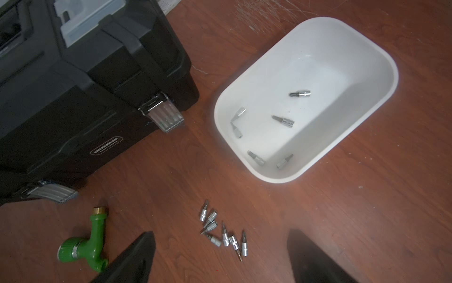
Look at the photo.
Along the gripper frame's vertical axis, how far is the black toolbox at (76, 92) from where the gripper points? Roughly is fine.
up 6 centimeters
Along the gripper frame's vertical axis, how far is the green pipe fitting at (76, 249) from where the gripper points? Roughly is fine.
down 20 centimeters
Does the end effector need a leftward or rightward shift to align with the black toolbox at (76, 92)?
left
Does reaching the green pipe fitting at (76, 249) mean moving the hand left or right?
left
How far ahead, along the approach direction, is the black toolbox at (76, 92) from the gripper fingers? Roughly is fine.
approx. 13 centimeters
